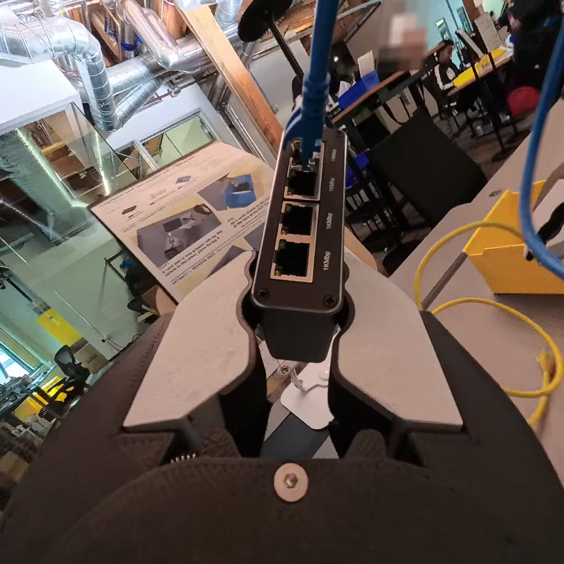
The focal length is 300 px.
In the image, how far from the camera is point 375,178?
2615 millimetres

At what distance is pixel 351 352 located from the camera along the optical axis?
0.256ft

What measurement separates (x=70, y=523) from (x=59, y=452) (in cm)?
1.5

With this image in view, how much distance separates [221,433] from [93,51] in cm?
314.5

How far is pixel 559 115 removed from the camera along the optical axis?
1.038m

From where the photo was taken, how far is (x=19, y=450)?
345.3 centimetres

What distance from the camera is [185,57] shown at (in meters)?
2.846

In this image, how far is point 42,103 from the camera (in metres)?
2.209

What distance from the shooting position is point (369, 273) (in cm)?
10.9

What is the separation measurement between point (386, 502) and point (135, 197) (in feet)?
1.927

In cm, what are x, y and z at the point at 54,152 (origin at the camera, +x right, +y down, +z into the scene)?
(-315.6, -182.7, 432.6)

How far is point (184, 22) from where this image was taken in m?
3.120

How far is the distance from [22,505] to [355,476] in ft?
0.186

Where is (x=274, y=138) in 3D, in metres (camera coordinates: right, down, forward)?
(-0.061, -1.478, 3.000)

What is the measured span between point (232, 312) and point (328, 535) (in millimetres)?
61

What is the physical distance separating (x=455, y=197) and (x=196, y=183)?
990 mm

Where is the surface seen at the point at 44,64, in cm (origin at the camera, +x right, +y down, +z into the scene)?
(-169.5, -158.1, 222.4)

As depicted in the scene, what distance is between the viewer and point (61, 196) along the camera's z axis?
4.925 metres
